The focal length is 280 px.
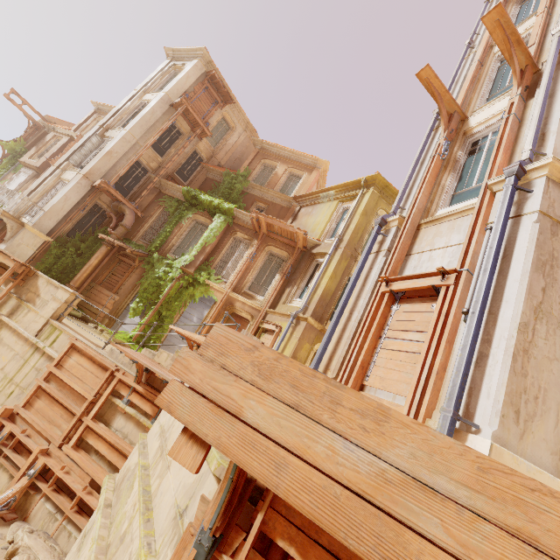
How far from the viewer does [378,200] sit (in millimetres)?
14648

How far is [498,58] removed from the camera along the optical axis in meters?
8.75

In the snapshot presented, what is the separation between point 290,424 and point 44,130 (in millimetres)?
35995

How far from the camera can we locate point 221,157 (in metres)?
22.1

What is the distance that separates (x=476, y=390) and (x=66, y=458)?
8809 mm

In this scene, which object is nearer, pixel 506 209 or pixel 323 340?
pixel 506 209

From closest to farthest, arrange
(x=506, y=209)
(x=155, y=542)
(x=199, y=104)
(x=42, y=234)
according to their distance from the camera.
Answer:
(x=155, y=542)
(x=506, y=209)
(x=42, y=234)
(x=199, y=104)

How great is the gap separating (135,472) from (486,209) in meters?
7.68

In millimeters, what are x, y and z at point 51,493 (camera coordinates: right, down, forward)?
(-5181, 4824, 6340)

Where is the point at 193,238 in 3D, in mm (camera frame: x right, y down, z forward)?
(-5185, -2500, 16844)

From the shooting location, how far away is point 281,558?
2373 millimetres

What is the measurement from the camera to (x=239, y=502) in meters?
2.49

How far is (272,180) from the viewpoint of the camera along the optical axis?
67.7 feet

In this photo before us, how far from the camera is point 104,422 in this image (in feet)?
24.0

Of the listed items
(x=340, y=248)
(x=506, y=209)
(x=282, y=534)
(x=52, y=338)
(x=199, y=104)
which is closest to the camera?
(x=282, y=534)

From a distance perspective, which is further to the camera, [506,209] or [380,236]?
[380,236]

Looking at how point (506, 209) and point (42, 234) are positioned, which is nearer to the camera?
point (506, 209)

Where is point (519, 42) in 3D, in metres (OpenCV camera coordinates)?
(5.18, -5.14, 6.06)

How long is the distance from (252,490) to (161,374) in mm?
4494

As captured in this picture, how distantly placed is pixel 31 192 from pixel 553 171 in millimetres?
22192

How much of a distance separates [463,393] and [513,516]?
2.37 meters

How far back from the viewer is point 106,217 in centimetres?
1728

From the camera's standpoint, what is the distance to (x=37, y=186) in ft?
53.4
